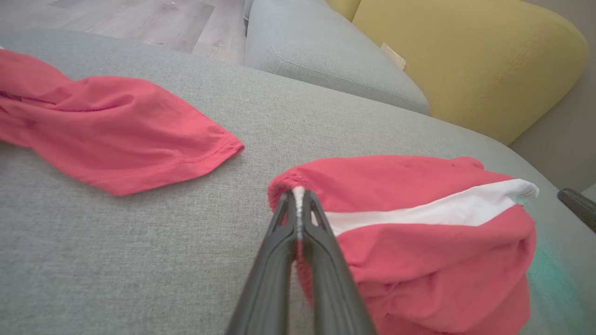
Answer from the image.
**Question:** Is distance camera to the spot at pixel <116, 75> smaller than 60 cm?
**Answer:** Yes.

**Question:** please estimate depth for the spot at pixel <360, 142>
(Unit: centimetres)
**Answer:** Looks like 28.2 cm.

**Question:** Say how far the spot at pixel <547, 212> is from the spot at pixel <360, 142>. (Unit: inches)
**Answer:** My estimate is 13.8 in.

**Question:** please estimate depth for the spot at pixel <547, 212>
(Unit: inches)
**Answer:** About 13.8 in from the camera.

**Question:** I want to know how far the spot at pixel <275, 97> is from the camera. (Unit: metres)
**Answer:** It's 0.298 m away.

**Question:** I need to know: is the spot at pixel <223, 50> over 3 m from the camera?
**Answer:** No.

